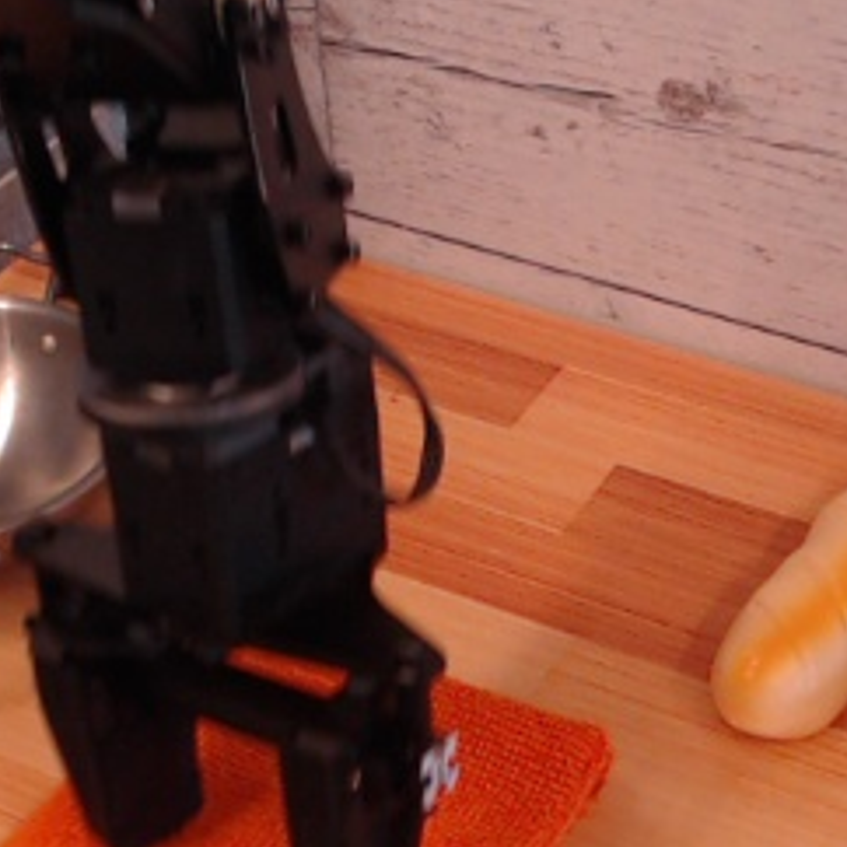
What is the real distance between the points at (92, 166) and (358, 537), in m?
0.08
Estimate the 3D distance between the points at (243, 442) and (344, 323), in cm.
3.7
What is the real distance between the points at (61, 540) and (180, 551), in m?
0.04
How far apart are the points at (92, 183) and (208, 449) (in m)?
0.05
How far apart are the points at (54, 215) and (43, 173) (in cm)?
0.8
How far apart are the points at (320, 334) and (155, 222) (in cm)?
4.8
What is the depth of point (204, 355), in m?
0.36
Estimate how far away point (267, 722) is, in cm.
40.3
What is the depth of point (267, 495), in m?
0.39
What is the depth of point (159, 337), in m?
0.36
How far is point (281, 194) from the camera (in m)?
0.35
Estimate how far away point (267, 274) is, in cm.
36.7
